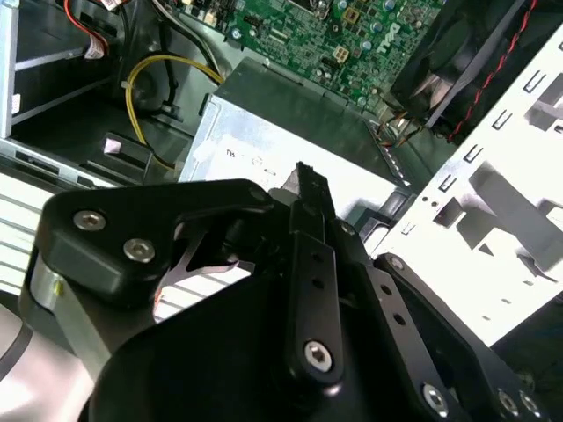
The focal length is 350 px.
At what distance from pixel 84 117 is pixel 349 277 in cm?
29.3

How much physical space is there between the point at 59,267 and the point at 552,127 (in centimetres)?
40.6

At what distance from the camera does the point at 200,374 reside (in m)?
0.06

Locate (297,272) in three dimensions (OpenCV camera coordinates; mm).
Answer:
(4, 16, 85)

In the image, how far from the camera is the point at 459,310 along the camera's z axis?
50.2 centimetres

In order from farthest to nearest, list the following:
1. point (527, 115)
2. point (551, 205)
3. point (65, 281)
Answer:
point (551, 205) → point (527, 115) → point (65, 281)

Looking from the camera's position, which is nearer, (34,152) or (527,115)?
(34,152)

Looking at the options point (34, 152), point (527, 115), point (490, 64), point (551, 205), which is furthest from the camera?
point (551, 205)

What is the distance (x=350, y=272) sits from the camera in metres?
0.11

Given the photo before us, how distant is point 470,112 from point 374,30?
15.3cm

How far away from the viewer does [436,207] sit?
0.710 feet

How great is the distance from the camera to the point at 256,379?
0.07 m

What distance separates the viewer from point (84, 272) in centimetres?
7.2

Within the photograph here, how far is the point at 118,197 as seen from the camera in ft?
0.29

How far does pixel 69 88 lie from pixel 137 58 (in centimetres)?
8.4

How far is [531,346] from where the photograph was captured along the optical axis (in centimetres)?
198.4

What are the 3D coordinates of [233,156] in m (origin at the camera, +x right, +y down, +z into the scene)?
(-0.029, -0.032, 0.220)

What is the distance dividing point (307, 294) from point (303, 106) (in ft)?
0.73

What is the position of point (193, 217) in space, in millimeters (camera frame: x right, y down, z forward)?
(-24, 3, 96)

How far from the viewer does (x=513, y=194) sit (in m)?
0.35

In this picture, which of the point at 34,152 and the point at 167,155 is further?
the point at 167,155

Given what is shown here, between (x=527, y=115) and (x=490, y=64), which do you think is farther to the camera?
(x=527, y=115)

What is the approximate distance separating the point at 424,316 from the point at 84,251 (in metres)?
0.09
